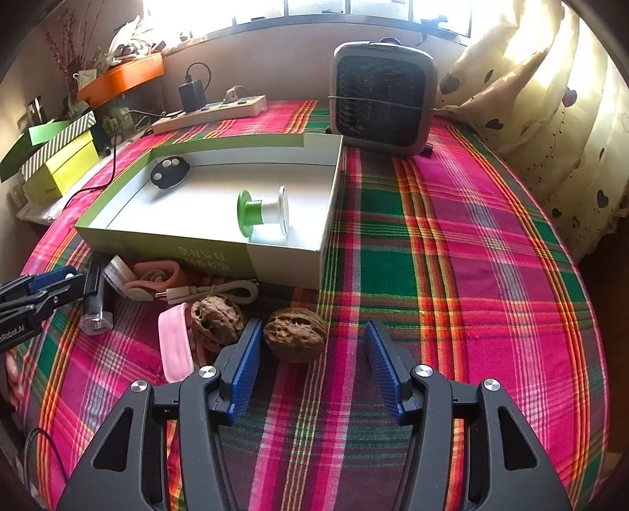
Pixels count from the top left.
Tell me how wide the walnut seen at (295,334) is. Tell me briefly. About 2.8 centimeters, judging by the image.
distance camera the pink clip
Tell me briefly. Around 10.5 centimeters.
Let me know the depth of the walnut seen at (295,334). Tell me briefly. Looks like 10.2 centimeters.
